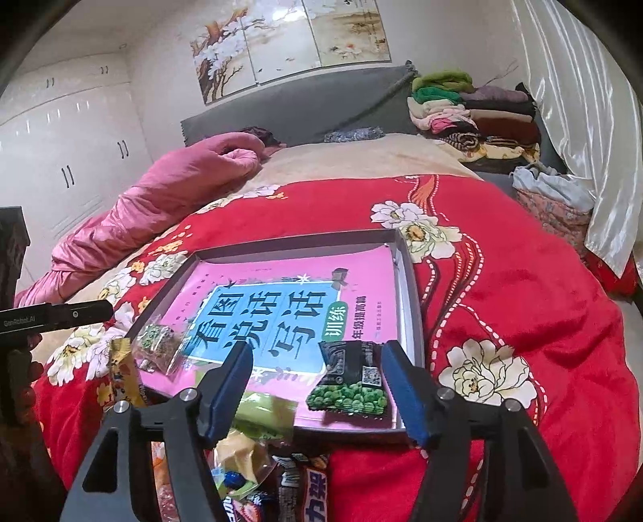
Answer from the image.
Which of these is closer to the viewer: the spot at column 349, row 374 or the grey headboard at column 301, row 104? spot at column 349, row 374
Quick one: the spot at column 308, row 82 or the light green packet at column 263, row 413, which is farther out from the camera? spot at column 308, row 82
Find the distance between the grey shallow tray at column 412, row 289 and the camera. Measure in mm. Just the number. 203
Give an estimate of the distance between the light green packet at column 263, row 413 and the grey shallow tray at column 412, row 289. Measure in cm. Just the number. 15.4
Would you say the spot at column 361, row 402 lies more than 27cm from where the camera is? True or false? False
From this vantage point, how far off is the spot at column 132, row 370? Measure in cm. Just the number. 14.6
